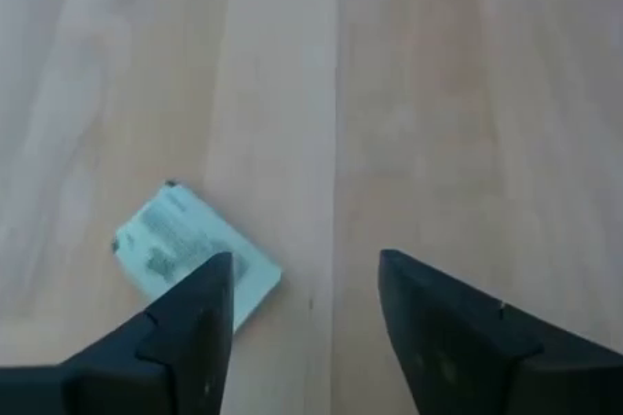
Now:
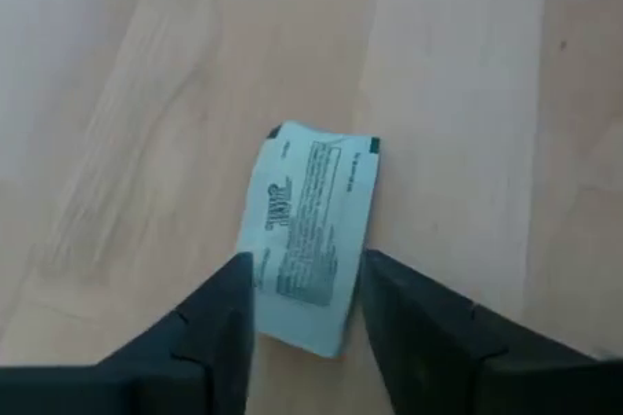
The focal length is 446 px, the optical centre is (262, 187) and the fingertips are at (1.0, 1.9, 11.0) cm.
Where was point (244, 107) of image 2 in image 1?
[127, 159]
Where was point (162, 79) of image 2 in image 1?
[62, 143]
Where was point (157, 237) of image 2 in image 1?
[70, 268]
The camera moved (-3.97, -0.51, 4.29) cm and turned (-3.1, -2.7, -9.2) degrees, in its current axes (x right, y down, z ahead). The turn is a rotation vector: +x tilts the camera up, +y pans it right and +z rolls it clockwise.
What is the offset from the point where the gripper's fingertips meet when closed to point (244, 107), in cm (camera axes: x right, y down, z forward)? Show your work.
Same point in image 1: (127, 159)
Lens distortion: small
Corrected for the turn = (127, 159) rotated by (3.1, 2.7, 9.2) degrees = (157, 116)
Disparity in x = 157 - 244 = -87 px
Pixels from centre = 157 - 262 = -105 px
Depth = (focal length * move right - pixels from centre * move ahead) / disparity = (446 * (-3.97) - (-105) * 4.29) / (-87) = (-1770.62 - (-450.45)) / (-87) = -1320.17 / (-87) = 15.2 cm
Right of the camera = (x - centre x) * depth / focal length = (244 - 262) * 15.2 / 446 = -0.6 cm
Down from the camera = (y - centre y) * depth / focal length = (107 - 187) * 15.2 / 446 = -2.7 cm
From the fingertips = (right, down, depth) - fingertips = (-0.6, -2.7, 15.2) - (1.0, 1.9, 11.0) = (-1.6, -4.6, 4.2) cm
If I closed now, would that point be between the fingertips? no
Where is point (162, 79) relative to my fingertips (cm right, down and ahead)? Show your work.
Same point in image 1: (62, 143)
Lens distortion: small
Corrected for the turn = (62, 143) rotated by (3.1, 2.7, 9.2) degrees = (96, 90)
Disparity in x = 96 - 162 = -66 px
Pixels from centre = 96 - 262 = -166 px
Depth = (focal length * move right - pixels from centre * move ahead) / disparity = (446 * (-3.97) - (-166) * 4.29) / (-66) = (-1770.62 - (-712.14)) / (-66) = -1058.48 / (-66) = 16.0 cm
Right of the camera = (x - centre x) * depth / focal length = (162 - 262) * 16.0 / 446 = -3.6 cm
Down from the camera = (y - centre y) * depth / focal length = (79 - 187) * 16.0 / 446 = -3.9 cm
From the fingertips = (right, down, depth) - fingertips = (-3.6, -3.9, 16.0) - (1.0, 1.9, 11.0) = (-4.6, -5.8, 5.0) cm
If I closed now, would that point be between the fingertips? no
